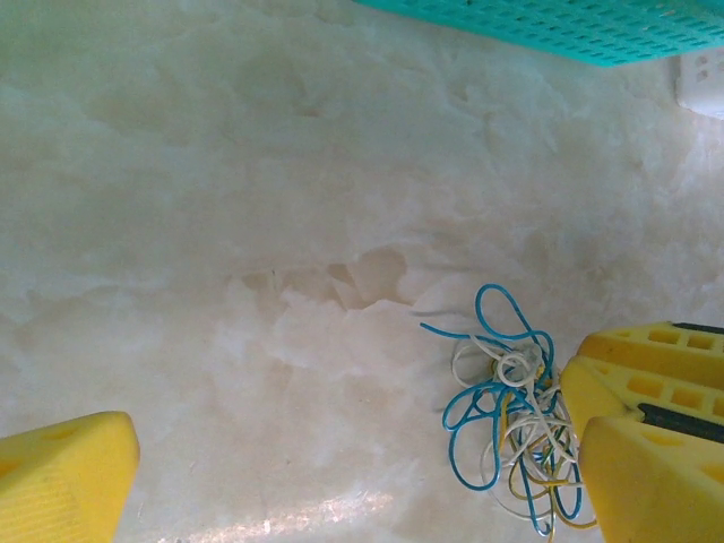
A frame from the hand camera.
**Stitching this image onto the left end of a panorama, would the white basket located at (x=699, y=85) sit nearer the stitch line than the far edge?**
yes

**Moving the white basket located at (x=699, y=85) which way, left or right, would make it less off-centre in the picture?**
left

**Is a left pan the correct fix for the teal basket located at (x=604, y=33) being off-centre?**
no

